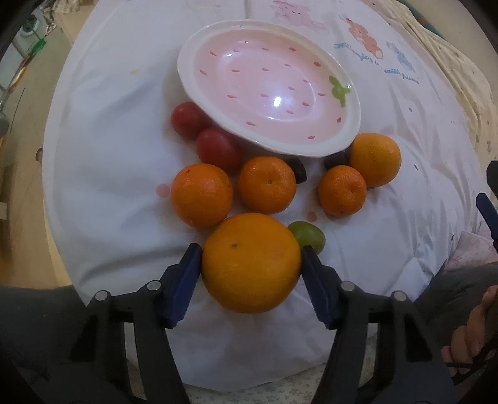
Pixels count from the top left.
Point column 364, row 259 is 0.0 inches above the tabletop.
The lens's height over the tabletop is 5.2 inches.
